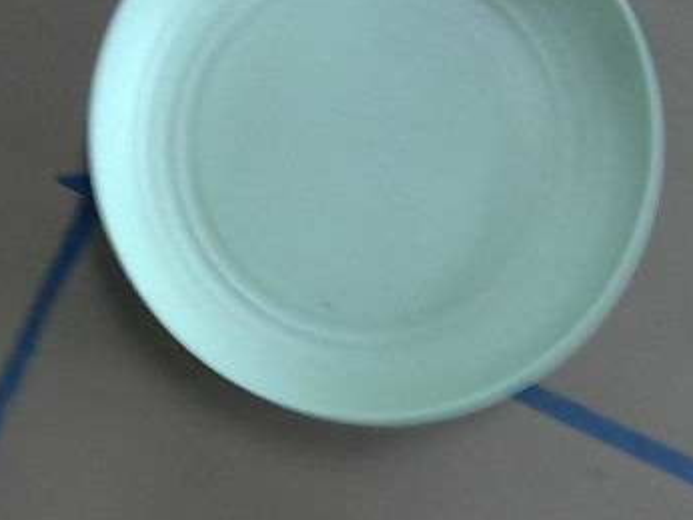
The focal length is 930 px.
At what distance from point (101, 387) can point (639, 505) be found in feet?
0.78

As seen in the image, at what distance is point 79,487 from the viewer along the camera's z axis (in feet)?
1.30

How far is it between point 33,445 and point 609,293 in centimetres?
25.3

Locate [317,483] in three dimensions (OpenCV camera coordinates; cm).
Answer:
(-1.3, 9.7, 39.6)

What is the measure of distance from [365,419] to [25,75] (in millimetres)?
216

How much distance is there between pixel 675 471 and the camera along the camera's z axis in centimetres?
39.6

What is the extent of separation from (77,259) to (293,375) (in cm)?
11.3

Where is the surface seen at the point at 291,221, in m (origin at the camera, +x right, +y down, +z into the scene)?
(-0.024, -0.017, 0.398)

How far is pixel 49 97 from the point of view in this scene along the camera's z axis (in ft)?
1.35

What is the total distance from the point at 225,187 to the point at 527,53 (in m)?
0.14

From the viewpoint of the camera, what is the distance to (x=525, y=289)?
0.38 meters

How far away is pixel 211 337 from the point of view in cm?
38.0

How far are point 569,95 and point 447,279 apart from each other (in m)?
0.09

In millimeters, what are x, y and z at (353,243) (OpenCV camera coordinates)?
(3, -7, 397)

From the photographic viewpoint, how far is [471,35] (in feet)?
1.32

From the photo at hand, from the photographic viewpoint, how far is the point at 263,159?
0.40 m

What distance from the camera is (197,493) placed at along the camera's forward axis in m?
0.40

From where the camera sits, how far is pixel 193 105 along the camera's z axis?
40.0 cm
